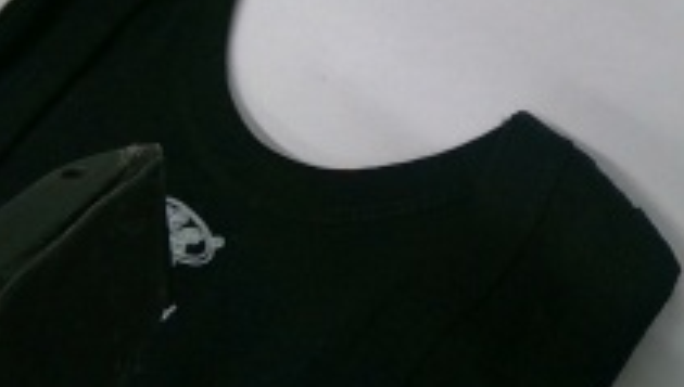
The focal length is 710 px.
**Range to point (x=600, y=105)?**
16.9 cm

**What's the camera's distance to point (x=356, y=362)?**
16.0 cm

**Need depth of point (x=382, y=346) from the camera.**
16.0 cm

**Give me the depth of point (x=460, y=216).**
16.5 cm

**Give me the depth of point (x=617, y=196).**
15.5 cm

